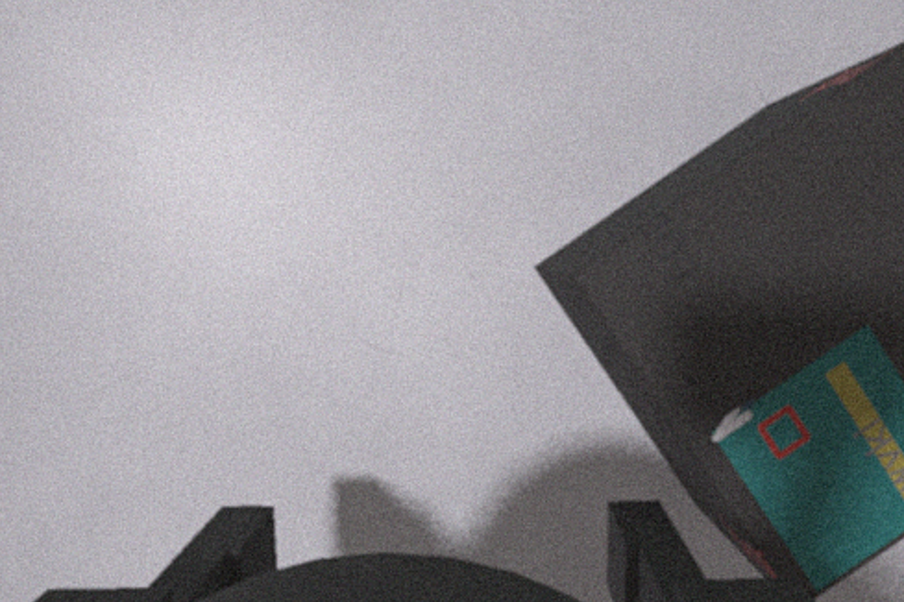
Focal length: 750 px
* **the box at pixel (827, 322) left or right of hand:** right
* **alignment offset from the tool axis to the spot at pixel (884, 593):** 4.8 inches right and 1.5 inches down
* **the box depth estimate:** 5.5 inches
